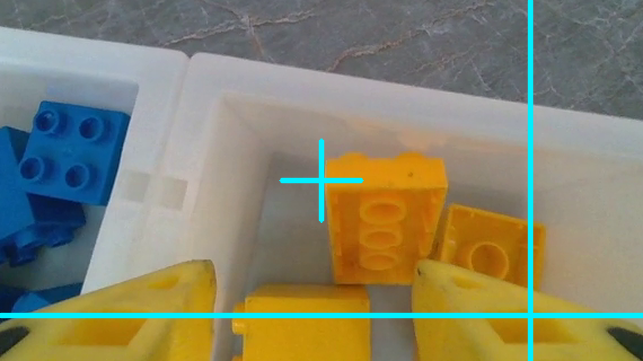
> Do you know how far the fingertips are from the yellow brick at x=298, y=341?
about 0.052 m
